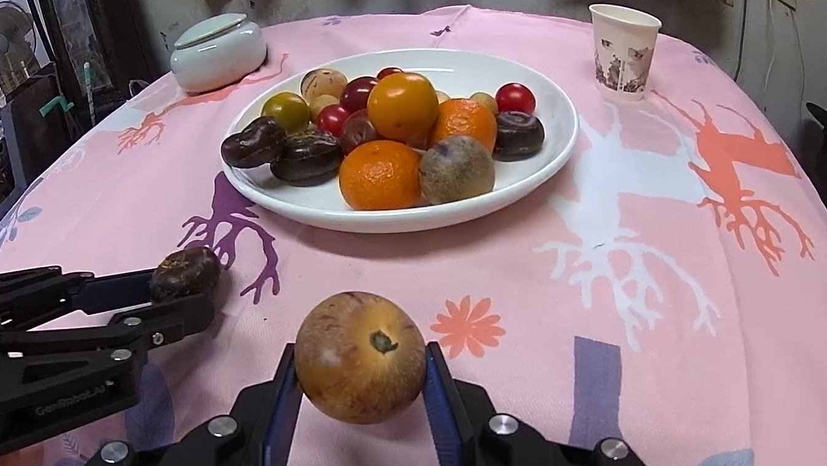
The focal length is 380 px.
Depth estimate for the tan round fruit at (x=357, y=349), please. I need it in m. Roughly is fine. 0.10 meters
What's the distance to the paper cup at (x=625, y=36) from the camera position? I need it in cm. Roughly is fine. 23 centimeters
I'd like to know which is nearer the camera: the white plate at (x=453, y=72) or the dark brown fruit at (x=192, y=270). The dark brown fruit
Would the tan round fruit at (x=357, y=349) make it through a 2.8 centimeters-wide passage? No
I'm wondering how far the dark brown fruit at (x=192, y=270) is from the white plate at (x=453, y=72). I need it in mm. 280 millimeters
